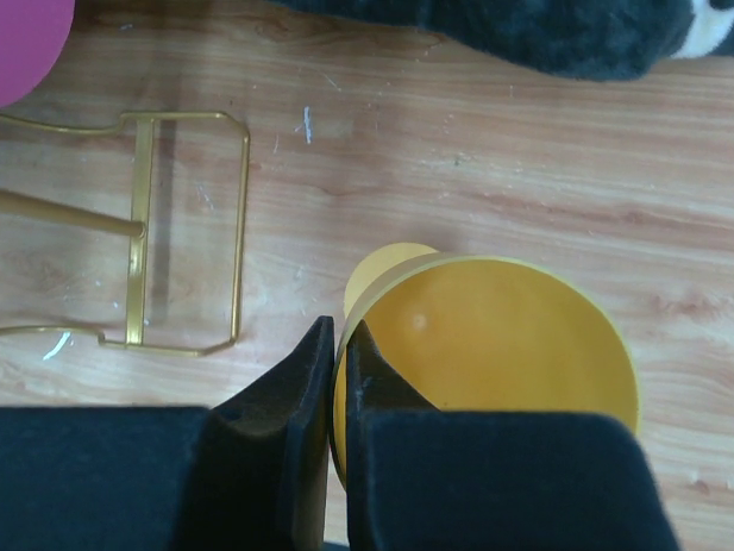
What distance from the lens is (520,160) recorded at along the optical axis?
1.037 feet

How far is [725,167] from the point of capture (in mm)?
305

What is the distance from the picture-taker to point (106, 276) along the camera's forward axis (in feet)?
1.120

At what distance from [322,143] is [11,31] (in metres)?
0.202

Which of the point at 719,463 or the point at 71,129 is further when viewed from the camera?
the point at 71,129

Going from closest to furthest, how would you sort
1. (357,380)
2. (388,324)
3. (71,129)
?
(357,380)
(388,324)
(71,129)

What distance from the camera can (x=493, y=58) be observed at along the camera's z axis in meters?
0.316

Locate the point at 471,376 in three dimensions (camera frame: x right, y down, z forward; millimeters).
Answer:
(36, 35, 159)

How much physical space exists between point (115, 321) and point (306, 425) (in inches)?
12.87

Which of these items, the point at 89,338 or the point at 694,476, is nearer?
the point at 694,476

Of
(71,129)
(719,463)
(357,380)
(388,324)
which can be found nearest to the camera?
(357,380)

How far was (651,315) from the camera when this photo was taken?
12.25 inches

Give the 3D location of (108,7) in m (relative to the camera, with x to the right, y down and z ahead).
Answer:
(-0.192, -0.199, 0.337)

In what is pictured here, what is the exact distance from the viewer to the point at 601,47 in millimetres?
192

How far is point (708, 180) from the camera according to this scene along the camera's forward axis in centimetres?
30.6

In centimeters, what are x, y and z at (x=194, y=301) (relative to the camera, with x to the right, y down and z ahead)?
(-12.6, 1.9, 33.6)

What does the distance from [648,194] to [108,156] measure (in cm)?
38.5

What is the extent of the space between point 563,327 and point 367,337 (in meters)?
0.065

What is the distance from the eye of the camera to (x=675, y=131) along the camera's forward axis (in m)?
0.308

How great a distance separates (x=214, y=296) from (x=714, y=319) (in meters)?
0.344

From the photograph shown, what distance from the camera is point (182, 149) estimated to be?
33.5cm

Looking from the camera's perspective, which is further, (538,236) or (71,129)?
(71,129)

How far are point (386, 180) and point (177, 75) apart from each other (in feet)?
0.564
